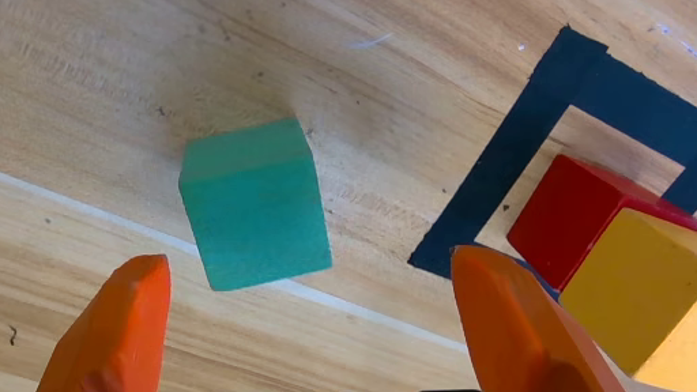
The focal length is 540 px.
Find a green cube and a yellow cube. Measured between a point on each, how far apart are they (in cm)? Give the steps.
Green cube: at (248, 185), depth ≈ 15.7 cm
Yellow cube: at (641, 294), depth ≈ 15.6 cm
Gap across the image ≈ 12.0 cm
Depth gap = 15.7 − 15.6 = 0.1 cm
Total distance = √(gap across the image² + depth gap²) = √(12.0² + 0.1²) = 12.0 cm
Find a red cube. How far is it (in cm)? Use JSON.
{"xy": [577, 196], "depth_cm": 19.0}
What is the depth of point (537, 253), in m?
0.202
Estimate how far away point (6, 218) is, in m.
0.198
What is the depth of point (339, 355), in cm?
24.4
